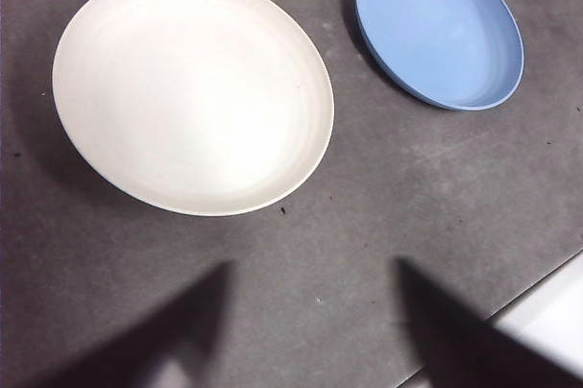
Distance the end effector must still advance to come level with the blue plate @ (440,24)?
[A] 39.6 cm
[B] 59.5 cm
[A] 39.6 cm
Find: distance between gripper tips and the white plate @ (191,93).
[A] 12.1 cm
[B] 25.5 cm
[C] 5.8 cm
[B] 25.5 cm
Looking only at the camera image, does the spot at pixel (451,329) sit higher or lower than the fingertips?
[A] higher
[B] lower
[B] lower
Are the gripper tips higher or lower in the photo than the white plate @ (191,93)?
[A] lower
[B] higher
[A] lower
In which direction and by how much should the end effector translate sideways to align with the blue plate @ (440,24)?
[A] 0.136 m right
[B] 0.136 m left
[A] 0.136 m right
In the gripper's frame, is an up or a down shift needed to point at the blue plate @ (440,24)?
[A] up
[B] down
[A] up
